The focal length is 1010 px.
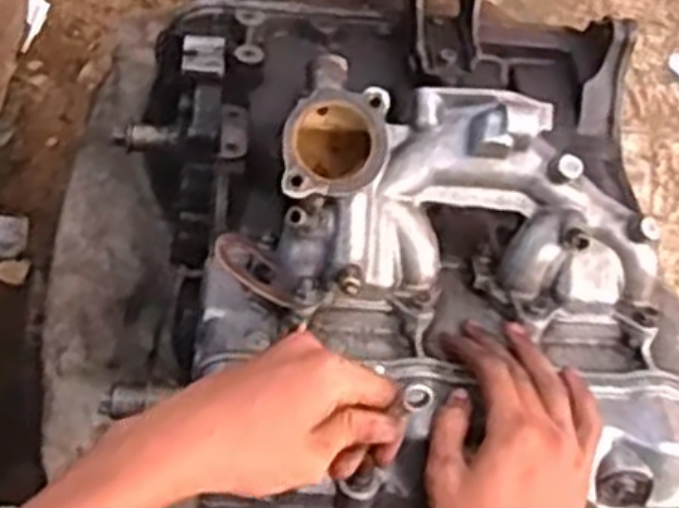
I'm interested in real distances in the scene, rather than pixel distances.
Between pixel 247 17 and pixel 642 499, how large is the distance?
43.6 centimetres

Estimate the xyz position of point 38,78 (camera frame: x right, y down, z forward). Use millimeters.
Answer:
(-452, -263, 1482)

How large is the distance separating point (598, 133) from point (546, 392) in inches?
10.21

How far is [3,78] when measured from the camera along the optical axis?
1455mm

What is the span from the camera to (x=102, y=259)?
2.886 ft

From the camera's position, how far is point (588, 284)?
0.638 metres

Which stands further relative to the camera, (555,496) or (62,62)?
(62,62)

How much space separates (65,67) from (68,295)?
73.4cm

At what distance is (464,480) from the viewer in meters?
0.554

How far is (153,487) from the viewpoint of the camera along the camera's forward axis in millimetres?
469

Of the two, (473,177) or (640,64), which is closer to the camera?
(473,177)

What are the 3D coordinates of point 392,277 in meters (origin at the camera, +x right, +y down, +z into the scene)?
(0.032, 0.014, 0.627)

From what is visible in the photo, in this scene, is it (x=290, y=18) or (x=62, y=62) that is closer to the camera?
(x=290, y=18)

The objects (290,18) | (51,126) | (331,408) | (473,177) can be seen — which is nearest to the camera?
(331,408)

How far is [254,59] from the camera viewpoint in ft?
2.448

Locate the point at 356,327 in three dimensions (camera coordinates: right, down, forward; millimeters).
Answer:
(10, 45, 627)

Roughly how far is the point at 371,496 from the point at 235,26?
376 millimetres

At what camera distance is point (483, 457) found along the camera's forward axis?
0.559 metres

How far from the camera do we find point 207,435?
0.479 metres

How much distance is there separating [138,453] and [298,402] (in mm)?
78

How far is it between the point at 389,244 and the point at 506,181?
8.2 centimetres

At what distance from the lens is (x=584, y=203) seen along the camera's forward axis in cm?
63.3

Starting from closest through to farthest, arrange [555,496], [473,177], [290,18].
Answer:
[555,496]
[473,177]
[290,18]
